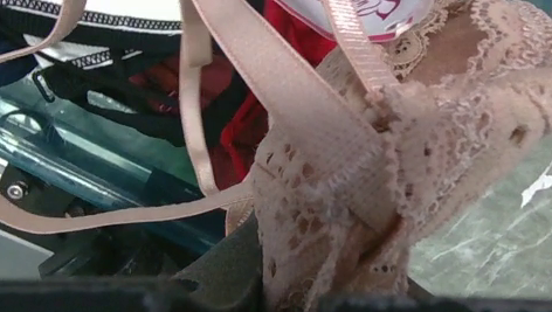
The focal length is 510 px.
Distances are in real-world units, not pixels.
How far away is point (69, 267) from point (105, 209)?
0.114 m

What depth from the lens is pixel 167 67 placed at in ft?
0.946

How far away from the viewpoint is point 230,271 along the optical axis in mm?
84

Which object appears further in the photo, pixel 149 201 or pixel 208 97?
pixel 149 201

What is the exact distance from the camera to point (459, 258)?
1.274ft

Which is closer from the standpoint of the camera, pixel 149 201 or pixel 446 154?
pixel 446 154

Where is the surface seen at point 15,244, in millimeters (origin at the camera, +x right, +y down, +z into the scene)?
(-178, 61, 372)

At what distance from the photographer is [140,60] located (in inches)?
10.96

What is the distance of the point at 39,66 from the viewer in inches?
10.97

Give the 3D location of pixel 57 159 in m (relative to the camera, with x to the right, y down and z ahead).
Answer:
(-0.141, 0.002, 0.347)

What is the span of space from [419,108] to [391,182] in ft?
0.040

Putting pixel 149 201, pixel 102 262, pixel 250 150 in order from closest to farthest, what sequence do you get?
1. pixel 102 262
2. pixel 250 150
3. pixel 149 201

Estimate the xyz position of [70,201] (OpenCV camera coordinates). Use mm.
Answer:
(-136, 30, 358)

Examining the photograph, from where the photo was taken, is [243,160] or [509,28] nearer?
[509,28]

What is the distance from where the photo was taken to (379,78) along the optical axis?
7.7cm

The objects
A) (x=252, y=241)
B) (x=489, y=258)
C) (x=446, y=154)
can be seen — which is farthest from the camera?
(x=489, y=258)

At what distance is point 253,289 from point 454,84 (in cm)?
4.4

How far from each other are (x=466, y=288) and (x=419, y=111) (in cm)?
36.9

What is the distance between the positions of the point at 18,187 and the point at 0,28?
0.135 metres

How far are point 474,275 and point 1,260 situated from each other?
349 millimetres

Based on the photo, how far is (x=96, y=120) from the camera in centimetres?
34.1

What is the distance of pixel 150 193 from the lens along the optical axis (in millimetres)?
356

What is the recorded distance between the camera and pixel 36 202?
355 mm
